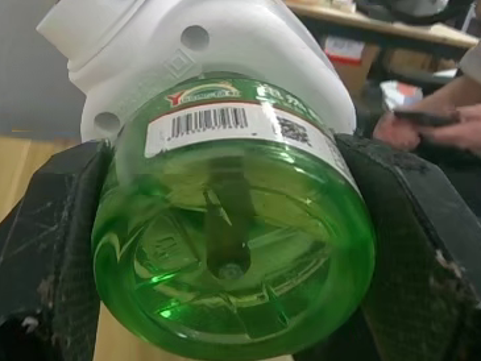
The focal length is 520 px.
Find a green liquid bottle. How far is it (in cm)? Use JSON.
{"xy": [235, 235], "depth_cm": 7.4}
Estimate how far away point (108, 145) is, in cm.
9.0
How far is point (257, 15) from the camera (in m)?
0.099
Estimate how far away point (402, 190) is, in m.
0.070
